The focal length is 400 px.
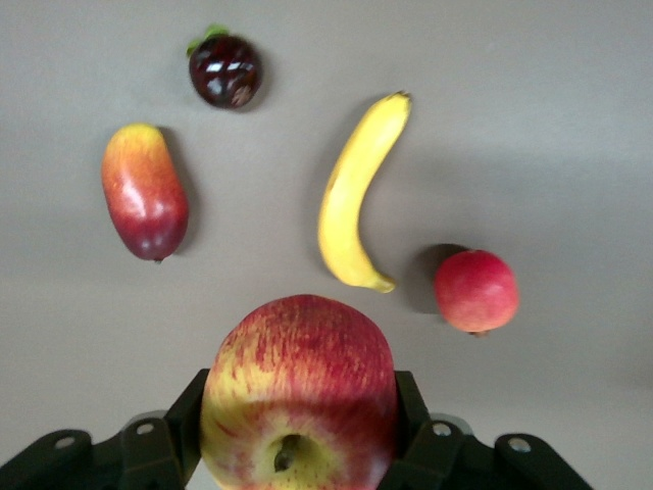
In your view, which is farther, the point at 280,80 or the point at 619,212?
the point at 619,212

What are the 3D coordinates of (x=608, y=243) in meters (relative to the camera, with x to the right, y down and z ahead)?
(0.294, -0.006, 0.413)

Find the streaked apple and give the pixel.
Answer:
(299, 394)

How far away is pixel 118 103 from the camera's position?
1.189 ft

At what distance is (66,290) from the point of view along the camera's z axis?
411 millimetres

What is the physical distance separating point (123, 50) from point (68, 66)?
0.05 metres

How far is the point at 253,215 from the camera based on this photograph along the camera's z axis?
39.6 centimetres

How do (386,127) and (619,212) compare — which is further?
(619,212)

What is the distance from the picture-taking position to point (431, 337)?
43.8 cm

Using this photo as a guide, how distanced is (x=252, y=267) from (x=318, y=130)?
6.05 inches

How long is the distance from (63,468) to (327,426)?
0.07 meters

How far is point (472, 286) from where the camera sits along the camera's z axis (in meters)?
0.35

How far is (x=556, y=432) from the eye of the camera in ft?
1.57

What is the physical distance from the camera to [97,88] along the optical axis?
358 millimetres

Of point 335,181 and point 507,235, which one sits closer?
point 335,181

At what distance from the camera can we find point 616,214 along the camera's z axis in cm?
40.5

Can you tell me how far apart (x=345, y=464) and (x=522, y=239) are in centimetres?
35.9

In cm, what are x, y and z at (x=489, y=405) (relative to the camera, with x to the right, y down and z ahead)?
(18.9, 18.5, 46.5)
